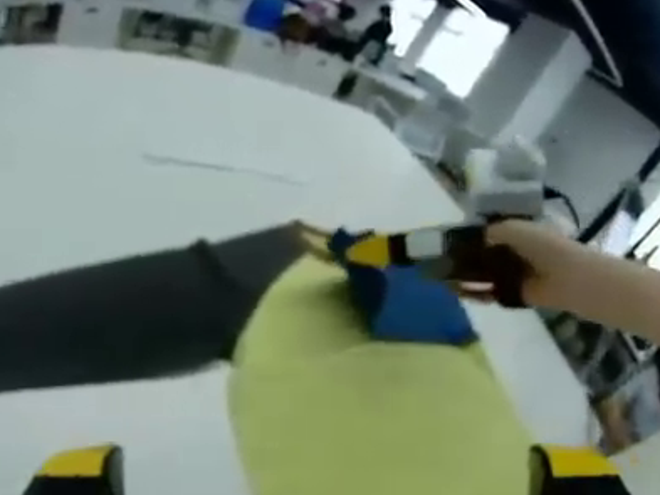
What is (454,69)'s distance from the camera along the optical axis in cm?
496.3

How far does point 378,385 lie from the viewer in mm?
331

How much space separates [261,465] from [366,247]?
0.205 meters

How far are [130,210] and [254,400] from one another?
0.251 m

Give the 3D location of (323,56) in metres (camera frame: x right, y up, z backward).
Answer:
(-0.040, 1.319, -2.198)

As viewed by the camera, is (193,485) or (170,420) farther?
(170,420)

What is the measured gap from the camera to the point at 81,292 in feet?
0.828

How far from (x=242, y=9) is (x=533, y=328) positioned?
2.399m

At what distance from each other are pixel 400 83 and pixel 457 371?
319.0cm

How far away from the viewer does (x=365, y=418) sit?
0.293 meters

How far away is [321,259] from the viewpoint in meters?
0.440

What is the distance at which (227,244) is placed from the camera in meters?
0.385

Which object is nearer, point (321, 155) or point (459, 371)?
point (459, 371)

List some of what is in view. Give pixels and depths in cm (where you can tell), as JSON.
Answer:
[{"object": "blue sleeve", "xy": [412, 306], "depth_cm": 45.3}, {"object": "dark grey sleeve", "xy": [76, 326], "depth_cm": 22.9}, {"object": "white round table", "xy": [27, 158]}, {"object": "T-shirt", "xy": [378, 443], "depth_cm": 27.9}]

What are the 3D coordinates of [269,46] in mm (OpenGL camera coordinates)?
(-377, 1323, -2035)

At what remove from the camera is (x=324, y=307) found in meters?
0.380

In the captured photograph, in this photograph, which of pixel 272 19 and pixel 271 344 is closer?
pixel 271 344

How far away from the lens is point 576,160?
3842 millimetres
